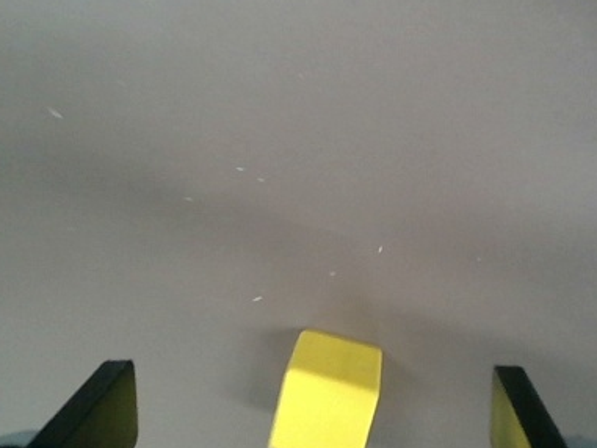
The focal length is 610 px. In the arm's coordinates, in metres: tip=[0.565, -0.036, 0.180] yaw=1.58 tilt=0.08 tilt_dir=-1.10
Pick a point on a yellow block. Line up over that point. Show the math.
Yellow block: pixel (329, 395)
Spot straight below the gripper: (360, 216)
Offset right in the image ≈ -0.014 m
Offset up in the image ≈ -0.083 m
Image right, in the arm's axes = (cos(yaw), sin(yaw)) = (cos(1.58), sin(1.58)) = (-0.009, 1.000)
Image up, in the arm's axes = (-sin(yaw), cos(yaw)) = (-1.000, -0.009)
Move = offset right × image right + offset up × image up = -0.014 × (-0.009, 1.000) + (-0.083) × (-1.000, -0.009) = (0.083, -0.013) m
New position = tip + move = (0.565, -0.036) + (0.083, -0.013) = (0.648, -0.049) m
Distance to move = √(0.083² + (-0.013)²) = 0.084 m
Already lined up (within 0.02 m)? 0.084 ≥ 0.02, so no
